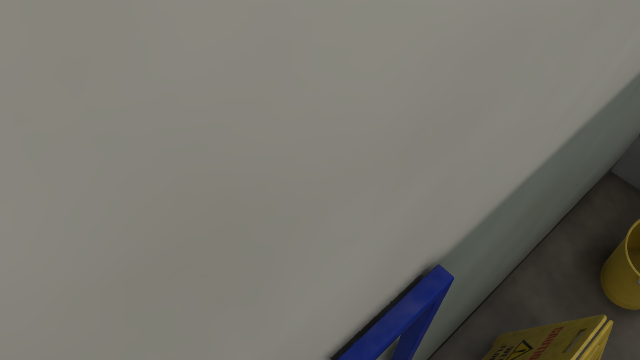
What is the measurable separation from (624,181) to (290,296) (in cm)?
250.6

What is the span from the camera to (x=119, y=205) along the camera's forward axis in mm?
207

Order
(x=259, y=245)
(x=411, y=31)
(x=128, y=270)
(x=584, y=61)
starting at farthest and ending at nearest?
(x=584, y=61), (x=259, y=245), (x=411, y=31), (x=128, y=270)

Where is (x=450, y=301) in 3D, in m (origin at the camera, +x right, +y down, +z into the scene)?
(0.309, 0.288, 1.228)

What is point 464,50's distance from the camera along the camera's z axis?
35.2cm

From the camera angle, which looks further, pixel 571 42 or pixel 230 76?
pixel 571 42

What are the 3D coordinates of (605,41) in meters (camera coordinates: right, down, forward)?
(0.353, -0.171, 0.641)

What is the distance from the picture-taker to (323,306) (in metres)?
0.50

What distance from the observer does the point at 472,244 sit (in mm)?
915

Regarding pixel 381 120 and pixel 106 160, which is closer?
pixel 106 160

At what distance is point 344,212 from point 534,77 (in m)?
0.27

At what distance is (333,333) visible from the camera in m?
0.60

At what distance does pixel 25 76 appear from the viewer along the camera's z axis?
0.15 metres

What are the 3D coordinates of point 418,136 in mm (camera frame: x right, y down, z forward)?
(75, -33, 394)

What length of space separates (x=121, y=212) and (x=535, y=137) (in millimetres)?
629

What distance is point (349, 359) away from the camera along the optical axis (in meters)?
0.66

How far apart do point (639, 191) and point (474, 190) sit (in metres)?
2.19

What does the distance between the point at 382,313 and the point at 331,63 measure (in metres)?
0.55

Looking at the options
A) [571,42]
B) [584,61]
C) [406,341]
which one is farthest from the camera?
[406,341]

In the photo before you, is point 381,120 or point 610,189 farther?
point 610,189

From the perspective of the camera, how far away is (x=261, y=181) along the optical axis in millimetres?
273

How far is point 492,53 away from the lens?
1.290ft

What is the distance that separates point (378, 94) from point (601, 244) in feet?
7.55
